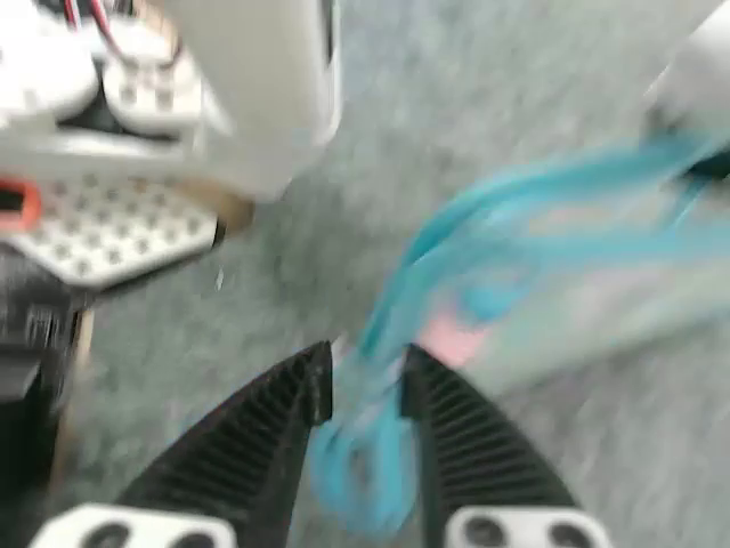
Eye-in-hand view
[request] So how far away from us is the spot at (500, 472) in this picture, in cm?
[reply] I'd estimate 8.9 centimeters.
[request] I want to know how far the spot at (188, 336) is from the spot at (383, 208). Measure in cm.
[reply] Just about 10.7 centimeters.
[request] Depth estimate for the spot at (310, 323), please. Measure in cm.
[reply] Around 22.9 centimeters.
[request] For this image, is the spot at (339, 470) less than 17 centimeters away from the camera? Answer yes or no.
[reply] No
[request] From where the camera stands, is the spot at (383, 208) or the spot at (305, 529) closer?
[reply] Closer: the spot at (305, 529)
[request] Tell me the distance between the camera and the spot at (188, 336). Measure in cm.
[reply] The camera is 21.3 centimeters from the spot at (188, 336).
